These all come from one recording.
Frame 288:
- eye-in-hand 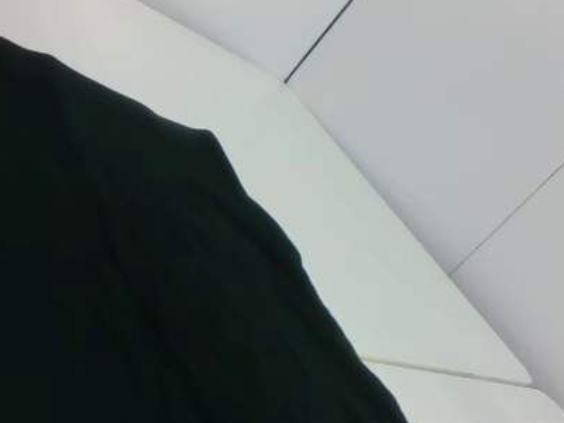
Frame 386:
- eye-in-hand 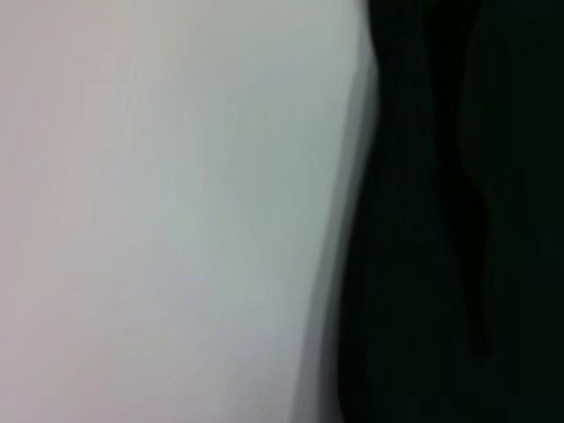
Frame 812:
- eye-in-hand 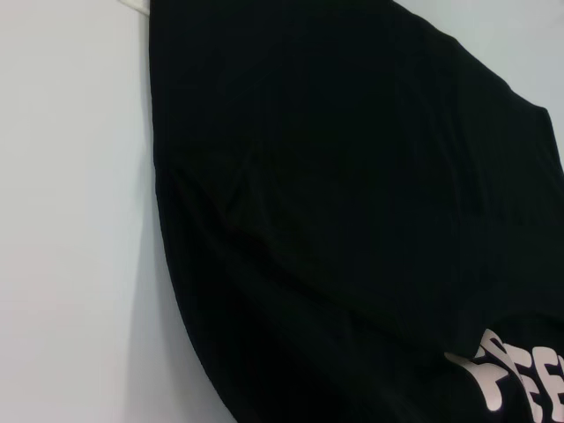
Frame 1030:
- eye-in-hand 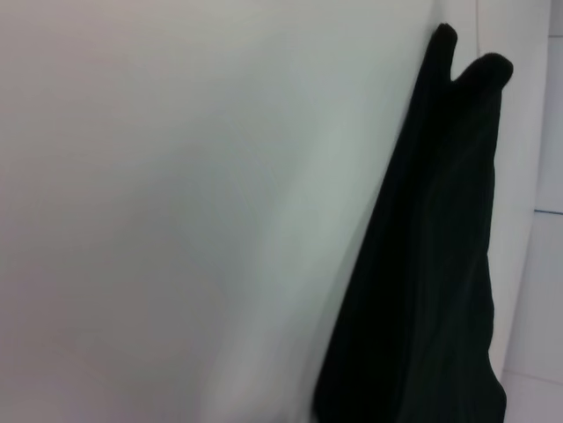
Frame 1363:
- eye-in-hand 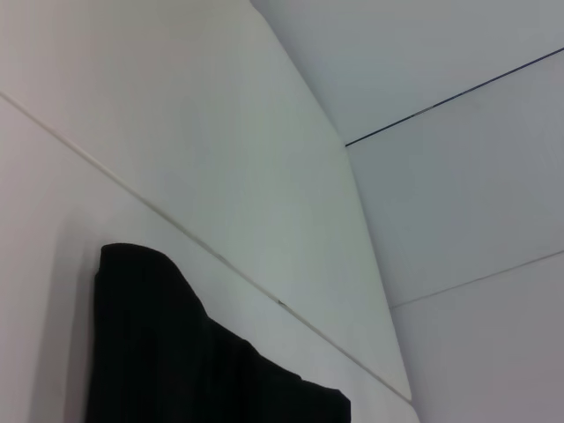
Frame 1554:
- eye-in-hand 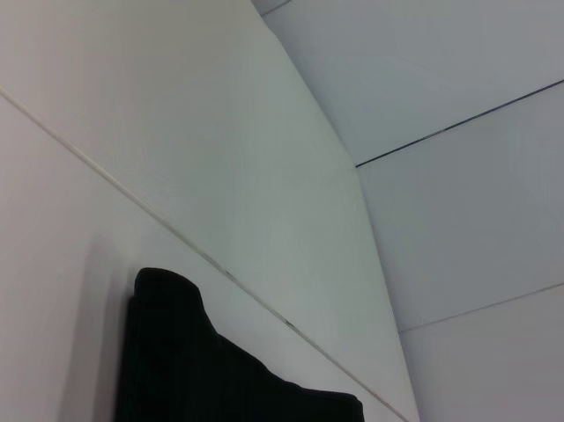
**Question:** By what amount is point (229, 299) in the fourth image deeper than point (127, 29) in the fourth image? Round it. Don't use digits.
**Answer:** four centimetres

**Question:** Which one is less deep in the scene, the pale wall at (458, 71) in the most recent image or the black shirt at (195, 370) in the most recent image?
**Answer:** the black shirt

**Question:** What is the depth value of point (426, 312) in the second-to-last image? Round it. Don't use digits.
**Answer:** ninety-eight centimetres

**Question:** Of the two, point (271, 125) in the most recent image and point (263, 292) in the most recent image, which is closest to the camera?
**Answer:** point (263, 292) in the most recent image

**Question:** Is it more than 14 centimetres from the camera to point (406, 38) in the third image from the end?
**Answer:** yep

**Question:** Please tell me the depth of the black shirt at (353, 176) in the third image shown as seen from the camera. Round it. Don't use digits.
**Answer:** thirty-five centimetres

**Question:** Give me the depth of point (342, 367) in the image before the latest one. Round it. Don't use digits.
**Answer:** sixty-four centimetres

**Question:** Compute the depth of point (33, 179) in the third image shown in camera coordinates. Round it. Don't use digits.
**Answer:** twenty-one centimetres

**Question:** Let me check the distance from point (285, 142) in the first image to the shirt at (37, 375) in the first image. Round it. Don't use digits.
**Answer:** sixty-eight centimetres

